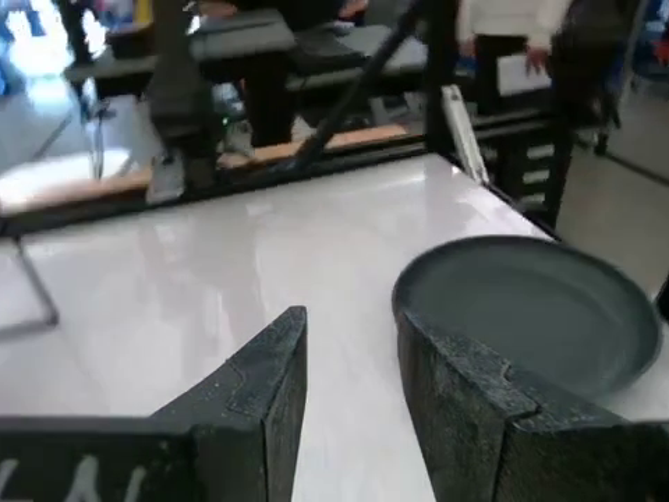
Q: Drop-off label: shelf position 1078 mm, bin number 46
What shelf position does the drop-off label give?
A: The label gives a shelf position of 1078 mm.
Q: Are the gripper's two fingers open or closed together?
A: Open
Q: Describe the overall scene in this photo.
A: A pair of dark gripper fingers reaches over a shiny white table, with a round dark plate on the right. Behind the table is a blurry, cluttered room with dark equipment and frames. Part of a person in a light top and dark trousers can be seen in the background.
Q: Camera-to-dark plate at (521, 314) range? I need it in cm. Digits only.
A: 39.5
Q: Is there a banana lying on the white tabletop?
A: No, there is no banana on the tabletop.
